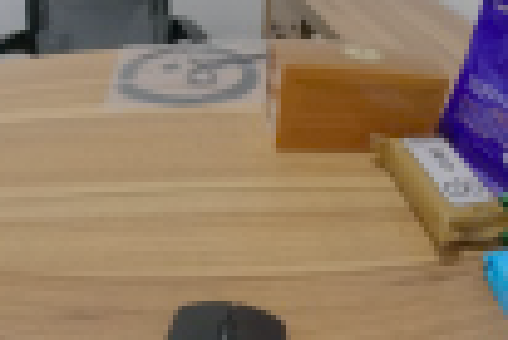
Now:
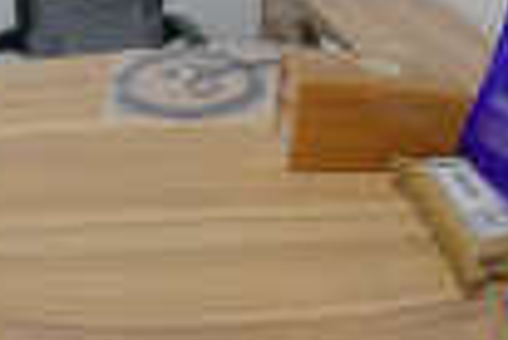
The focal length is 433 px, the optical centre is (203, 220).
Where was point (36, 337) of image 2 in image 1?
[41, 287]
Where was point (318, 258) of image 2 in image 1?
[299, 223]
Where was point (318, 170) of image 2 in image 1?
[303, 149]
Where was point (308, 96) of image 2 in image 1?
[291, 79]
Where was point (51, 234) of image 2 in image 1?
[58, 202]
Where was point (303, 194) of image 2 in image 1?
[288, 169]
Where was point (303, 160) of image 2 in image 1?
[289, 139]
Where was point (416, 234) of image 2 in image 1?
[395, 204]
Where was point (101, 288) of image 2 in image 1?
[100, 246]
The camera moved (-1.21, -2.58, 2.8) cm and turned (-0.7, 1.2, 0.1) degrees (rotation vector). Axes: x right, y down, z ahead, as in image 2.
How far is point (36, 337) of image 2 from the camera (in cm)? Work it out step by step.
In image 1: (41, 287)
Lens distortion: too large to triangulate
Depth by eye ≈ 21.7 cm
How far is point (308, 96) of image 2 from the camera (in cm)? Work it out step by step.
In image 1: (291, 79)
Lens distortion: too large to triangulate
Depth by eye ≈ 28.7 cm
